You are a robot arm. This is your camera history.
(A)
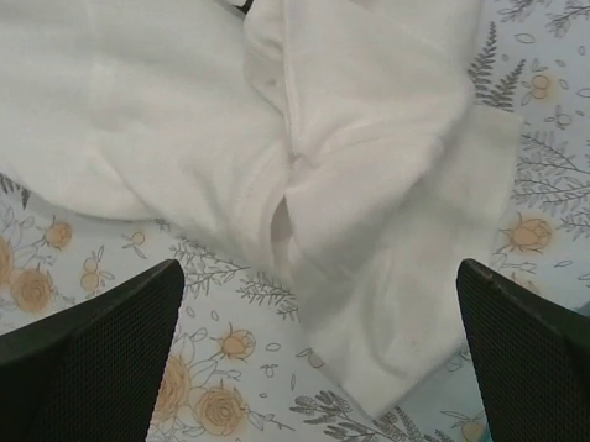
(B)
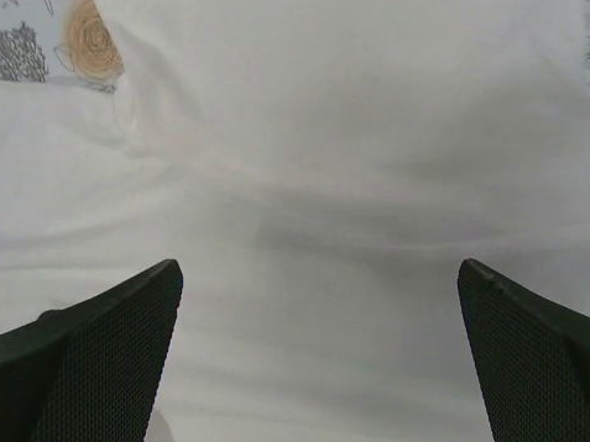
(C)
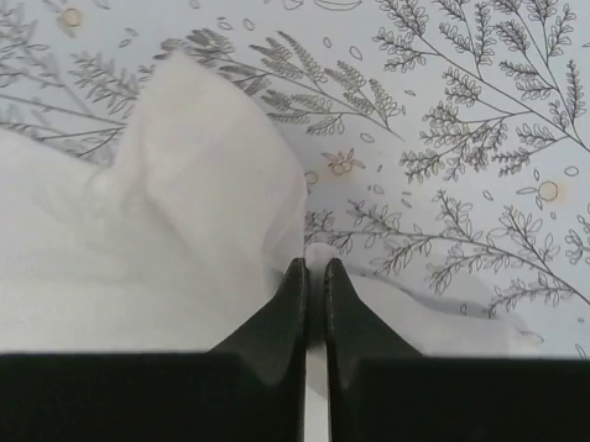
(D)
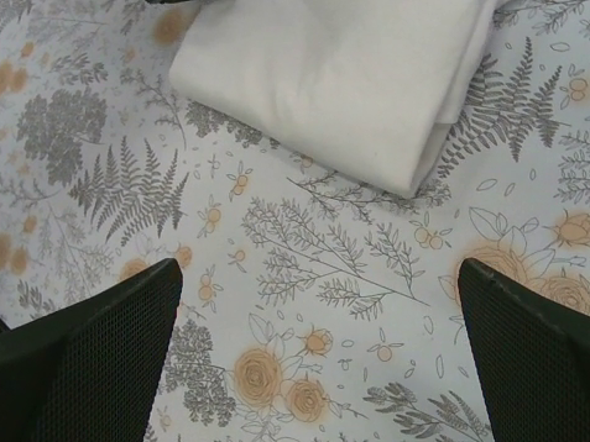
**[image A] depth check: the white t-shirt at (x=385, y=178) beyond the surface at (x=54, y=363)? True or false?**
True.

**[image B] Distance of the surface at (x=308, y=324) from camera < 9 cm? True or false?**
False.

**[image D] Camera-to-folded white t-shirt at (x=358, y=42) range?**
29.5 cm.

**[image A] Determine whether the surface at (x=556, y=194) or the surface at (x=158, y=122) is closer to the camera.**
The surface at (x=556, y=194).

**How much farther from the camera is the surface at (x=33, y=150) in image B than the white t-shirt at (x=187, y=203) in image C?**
5.4 cm.

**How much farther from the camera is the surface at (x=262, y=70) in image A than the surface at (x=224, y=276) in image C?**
4.9 cm.

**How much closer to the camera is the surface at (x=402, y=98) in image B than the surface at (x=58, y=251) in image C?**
3.9 cm.

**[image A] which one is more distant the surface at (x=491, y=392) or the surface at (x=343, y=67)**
The surface at (x=343, y=67).

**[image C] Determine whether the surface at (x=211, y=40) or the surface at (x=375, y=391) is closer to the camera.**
The surface at (x=375, y=391).

